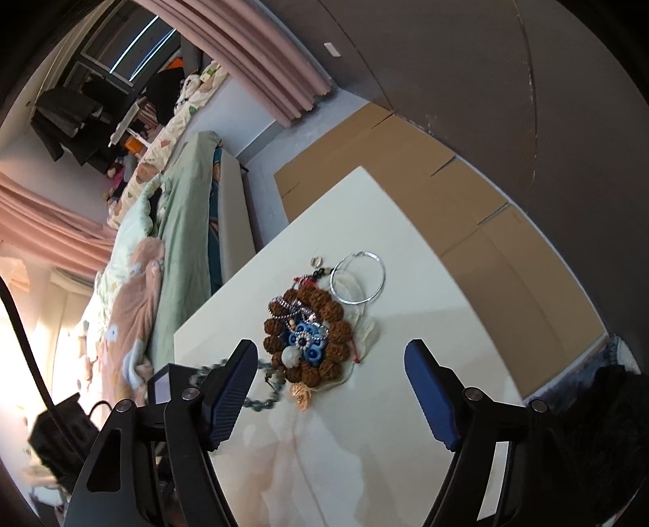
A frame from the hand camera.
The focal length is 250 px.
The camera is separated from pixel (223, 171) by 43.4 inches.
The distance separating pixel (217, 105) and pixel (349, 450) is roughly 67.5 inches.
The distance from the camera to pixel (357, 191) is 10.3 inches.
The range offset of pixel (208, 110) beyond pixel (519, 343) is 28.7 inches.
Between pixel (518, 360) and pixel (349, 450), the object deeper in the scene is pixel (518, 360).
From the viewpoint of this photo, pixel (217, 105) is 45.5 inches away.
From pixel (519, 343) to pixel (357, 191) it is 19.7 inches.
